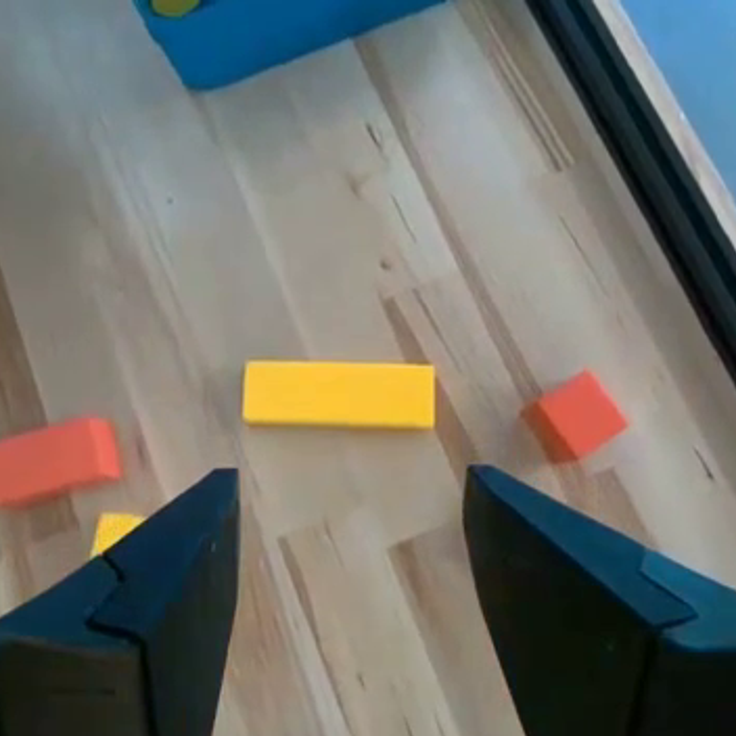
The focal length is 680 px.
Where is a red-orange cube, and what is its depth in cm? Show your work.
Pixel: (576, 415)
Opposite edges: (541, 442), (610, 394)
Span in pixels = √((610 - 541)² + (442 - 394)²) = 84 px
True span ≈ 3.6 cm
Distance from the camera = focal length × true span / span in pixels = 680 × 3.6 / 84 = 29.1 cm
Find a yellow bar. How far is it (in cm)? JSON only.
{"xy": [341, 394], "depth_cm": 32.2}
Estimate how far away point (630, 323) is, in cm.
33.2
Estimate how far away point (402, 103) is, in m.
0.364
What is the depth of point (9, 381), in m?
0.350
